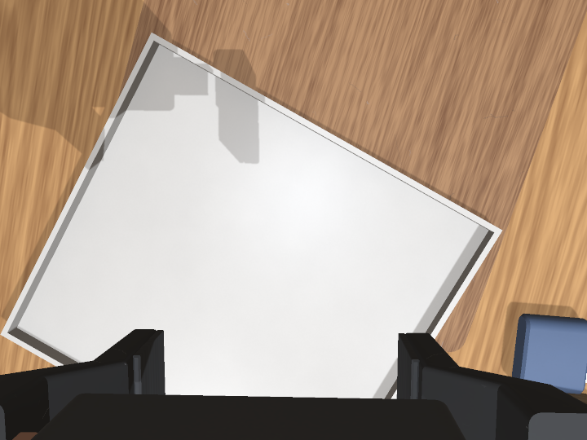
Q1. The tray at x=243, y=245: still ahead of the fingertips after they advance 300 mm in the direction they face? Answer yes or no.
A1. No.

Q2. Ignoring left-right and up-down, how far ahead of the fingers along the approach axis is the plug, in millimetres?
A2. 120 mm more.

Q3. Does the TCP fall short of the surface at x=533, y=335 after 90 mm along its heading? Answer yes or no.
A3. Yes.

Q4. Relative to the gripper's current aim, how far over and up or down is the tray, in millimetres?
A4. The offset is 30 mm to the left and 16 mm up.

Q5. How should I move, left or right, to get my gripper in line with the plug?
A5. Looks like right.

